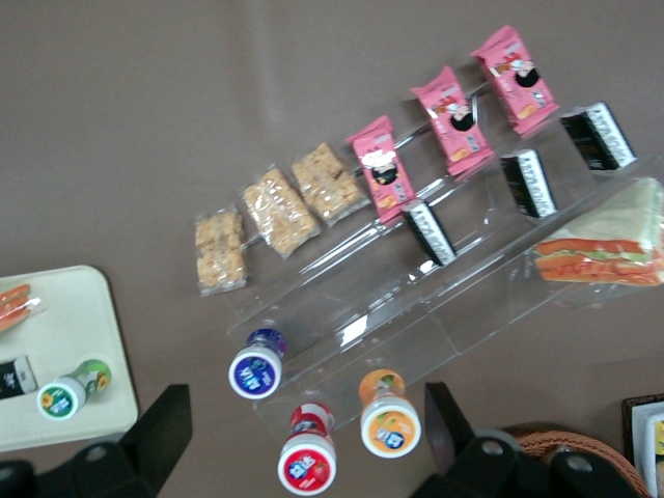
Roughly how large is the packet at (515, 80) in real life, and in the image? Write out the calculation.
True span ≈ 12.3 cm
Edge pixels: (491, 37), (540, 124)
Span in the image = sqrt((540 - 491)^2 + (124 - 37)^2) = 100 px
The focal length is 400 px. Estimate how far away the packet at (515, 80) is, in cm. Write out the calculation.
Depth = focal length * true span / span in the image = 400 * 12.3 / 100 = 49.2 cm
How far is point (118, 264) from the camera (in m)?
0.587
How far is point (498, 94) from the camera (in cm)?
50.2
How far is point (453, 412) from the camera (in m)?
0.115
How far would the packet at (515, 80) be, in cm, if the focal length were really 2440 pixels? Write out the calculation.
Depth = focal length * true span / span in the image = 2440 * 12.3 / 100 = 300.1 cm
